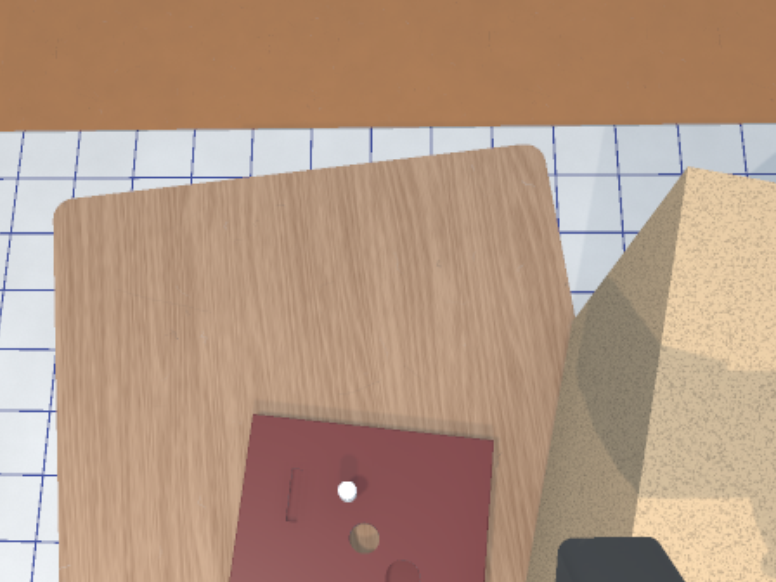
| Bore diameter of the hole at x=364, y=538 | 1.4 centimetres |
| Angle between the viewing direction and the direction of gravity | 18° |
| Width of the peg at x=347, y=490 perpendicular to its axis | 0.8 centimetres |
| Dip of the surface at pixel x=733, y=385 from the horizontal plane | 0° |
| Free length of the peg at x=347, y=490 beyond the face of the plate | 1.5 centimetres |
